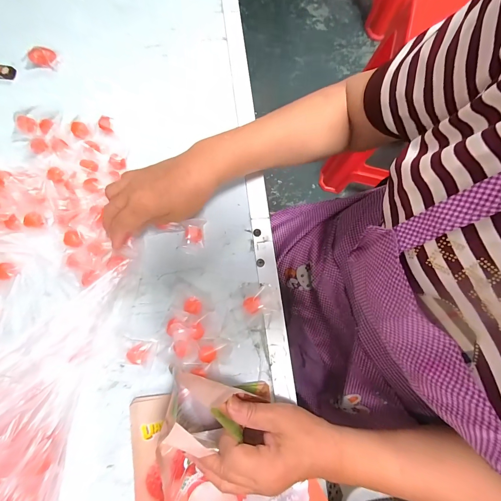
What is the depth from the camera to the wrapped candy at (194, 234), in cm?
33.4
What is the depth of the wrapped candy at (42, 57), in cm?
37.5
